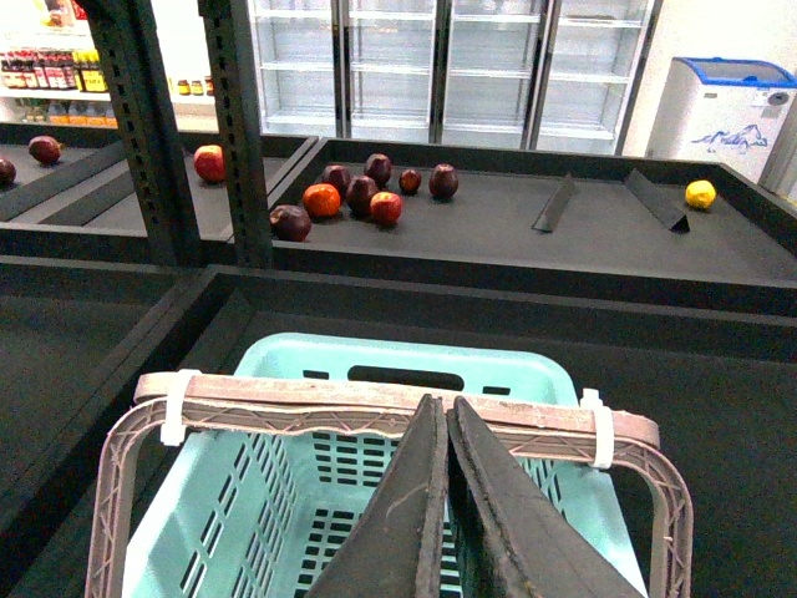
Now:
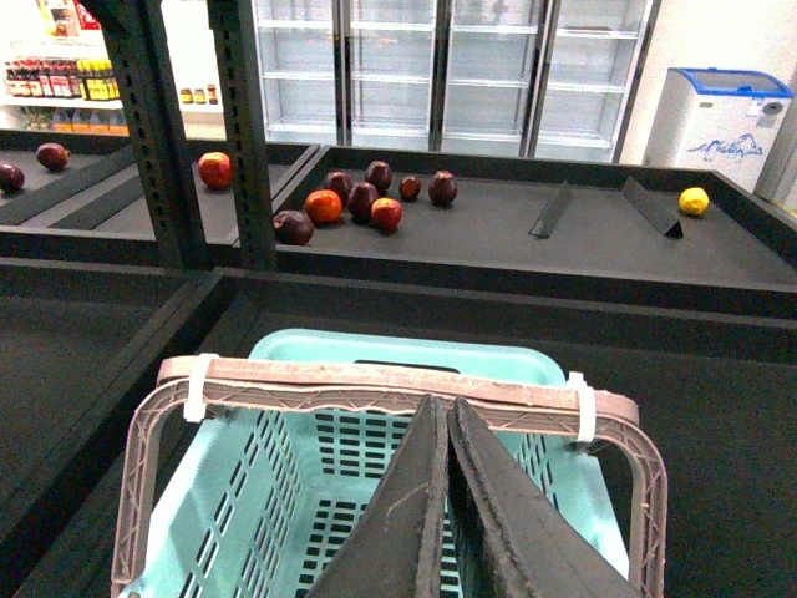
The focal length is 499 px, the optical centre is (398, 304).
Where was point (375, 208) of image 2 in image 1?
[374, 202]
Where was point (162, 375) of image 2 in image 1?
[138, 393]
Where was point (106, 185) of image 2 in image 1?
[100, 178]
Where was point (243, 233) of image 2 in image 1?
[237, 229]
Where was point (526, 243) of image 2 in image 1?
[529, 238]
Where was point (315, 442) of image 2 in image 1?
[311, 450]
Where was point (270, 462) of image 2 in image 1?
[263, 474]
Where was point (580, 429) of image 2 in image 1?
[597, 453]
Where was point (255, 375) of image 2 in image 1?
[240, 394]
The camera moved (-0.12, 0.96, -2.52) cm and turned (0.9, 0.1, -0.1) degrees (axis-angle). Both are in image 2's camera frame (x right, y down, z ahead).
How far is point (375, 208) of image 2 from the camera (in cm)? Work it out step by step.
In image 1: (374, 202)
Lens distortion: small
With the camera's turn undone = (374, 202) rotated by (-0.9, -0.1, 0.1) degrees = (373, 210)
Shift in x = 373 - 375 = -2 px, too small to triangulate
Estimated depth ≈ 117.7 cm
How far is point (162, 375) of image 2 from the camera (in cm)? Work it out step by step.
In image 1: (138, 393)
Lens distortion: small
With the camera's turn undone = (138, 393) rotated by (-0.9, -0.1, 0.1) degrees = (136, 401)
Shift in x = 136 - 162 = -26 px
Pixels from centre = 136 - 398 = -262 px
Depth = (focal length · move right - pixels from centre · move ahead) / shift = (499 · (-0.12) - (-262) · (-2.52)) / (-26) = (-59.88 - 660.24) / (-26) = -720.12 / (-26) = 27.7 cm
